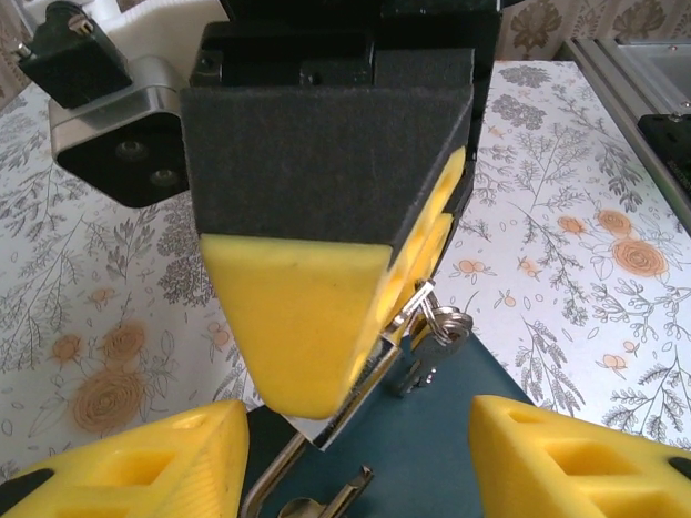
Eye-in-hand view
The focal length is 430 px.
measured depth of point (554, 394) (centimetres)	27
more distant: point (22, 90) or point (463, 39)	point (22, 90)
farther from viewpoint point (369, 420) vs point (636, 267)	point (636, 267)
point (598, 17) distance from lens (centimetres)	58
